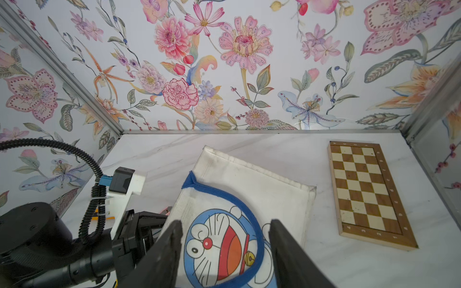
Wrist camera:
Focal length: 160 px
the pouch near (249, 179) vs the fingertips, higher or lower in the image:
higher
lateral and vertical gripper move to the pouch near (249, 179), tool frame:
right 39 millimeters, down 94 millimeters
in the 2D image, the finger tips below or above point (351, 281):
above
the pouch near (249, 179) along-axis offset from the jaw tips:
155 millimeters
